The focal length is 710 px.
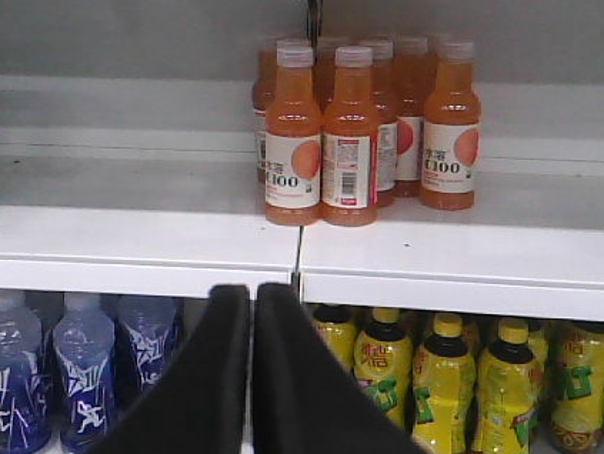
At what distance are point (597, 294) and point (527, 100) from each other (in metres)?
0.37

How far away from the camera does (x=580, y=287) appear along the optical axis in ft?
2.24

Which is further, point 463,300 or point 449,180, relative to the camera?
point 449,180

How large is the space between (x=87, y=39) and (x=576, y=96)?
2.207 ft

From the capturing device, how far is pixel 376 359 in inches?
32.68

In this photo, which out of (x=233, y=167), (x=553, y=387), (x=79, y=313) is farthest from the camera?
(x=233, y=167)

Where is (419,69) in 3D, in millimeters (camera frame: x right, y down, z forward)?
(141, -191, 853)

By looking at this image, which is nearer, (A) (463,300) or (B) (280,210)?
(A) (463,300)

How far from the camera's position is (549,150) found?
3.233 feet

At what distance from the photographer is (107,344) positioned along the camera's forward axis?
83.3cm

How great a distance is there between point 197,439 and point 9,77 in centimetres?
103.4

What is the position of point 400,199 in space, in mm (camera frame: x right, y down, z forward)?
(121, -35, 882)

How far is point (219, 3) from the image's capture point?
3.083 feet

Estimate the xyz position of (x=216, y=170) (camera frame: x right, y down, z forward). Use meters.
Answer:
(-0.119, -0.077, 0.967)

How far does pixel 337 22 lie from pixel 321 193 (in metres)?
0.28

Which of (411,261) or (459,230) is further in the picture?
(459,230)

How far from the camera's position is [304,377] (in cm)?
8.8

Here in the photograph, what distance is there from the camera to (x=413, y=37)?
85.9 centimetres

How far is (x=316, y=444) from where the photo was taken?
7.4cm

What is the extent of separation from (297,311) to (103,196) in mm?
807

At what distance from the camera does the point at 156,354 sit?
0.91 meters

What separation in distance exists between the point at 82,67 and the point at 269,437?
0.98 m

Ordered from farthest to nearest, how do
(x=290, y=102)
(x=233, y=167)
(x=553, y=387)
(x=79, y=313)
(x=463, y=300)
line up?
(x=233, y=167) → (x=553, y=387) → (x=79, y=313) → (x=290, y=102) → (x=463, y=300)
